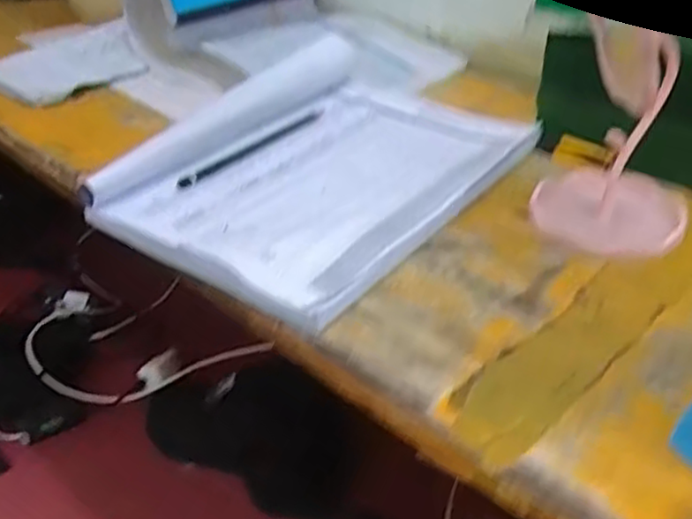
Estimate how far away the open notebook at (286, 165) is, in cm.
53.2
